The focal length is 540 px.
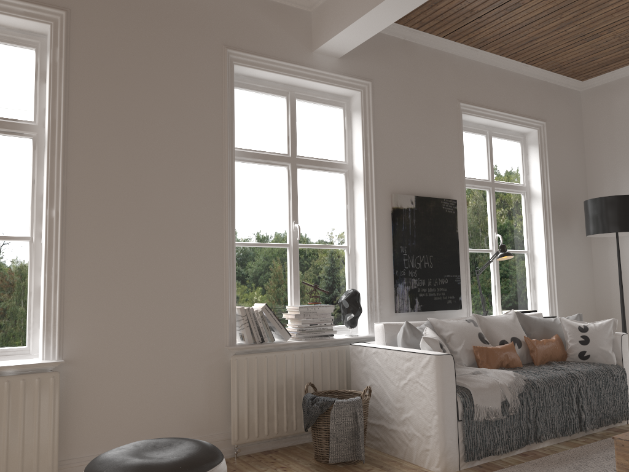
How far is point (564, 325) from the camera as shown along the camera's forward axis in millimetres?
4111

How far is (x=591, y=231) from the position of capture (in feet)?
15.9

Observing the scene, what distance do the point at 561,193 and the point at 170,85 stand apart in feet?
13.0

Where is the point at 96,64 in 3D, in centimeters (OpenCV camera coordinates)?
(-125, -99, 313)

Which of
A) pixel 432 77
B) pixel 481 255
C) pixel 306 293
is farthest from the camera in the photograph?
pixel 481 255

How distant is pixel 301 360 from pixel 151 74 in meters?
2.03

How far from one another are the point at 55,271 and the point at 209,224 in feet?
3.01

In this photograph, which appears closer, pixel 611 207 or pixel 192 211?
pixel 192 211

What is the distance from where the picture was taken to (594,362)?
3.97 meters

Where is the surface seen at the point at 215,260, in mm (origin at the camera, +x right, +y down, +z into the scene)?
(-616, 156, 3406)

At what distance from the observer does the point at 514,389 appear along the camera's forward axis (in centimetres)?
324

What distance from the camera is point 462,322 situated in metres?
3.85

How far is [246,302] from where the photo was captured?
372cm

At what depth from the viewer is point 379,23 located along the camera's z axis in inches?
140

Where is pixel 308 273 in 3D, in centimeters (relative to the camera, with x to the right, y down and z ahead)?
(-5, 27, 400)

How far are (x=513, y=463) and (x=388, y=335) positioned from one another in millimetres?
1032

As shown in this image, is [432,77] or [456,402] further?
[432,77]

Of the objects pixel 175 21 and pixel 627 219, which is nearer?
pixel 175 21

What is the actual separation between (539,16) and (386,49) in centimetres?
121

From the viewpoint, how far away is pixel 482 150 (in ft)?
16.9

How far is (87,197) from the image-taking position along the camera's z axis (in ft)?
9.97

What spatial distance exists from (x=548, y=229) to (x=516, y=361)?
1953 mm

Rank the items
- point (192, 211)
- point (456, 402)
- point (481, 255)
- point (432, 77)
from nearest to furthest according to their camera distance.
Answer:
point (456, 402), point (192, 211), point (432, 77), point (481, 255)
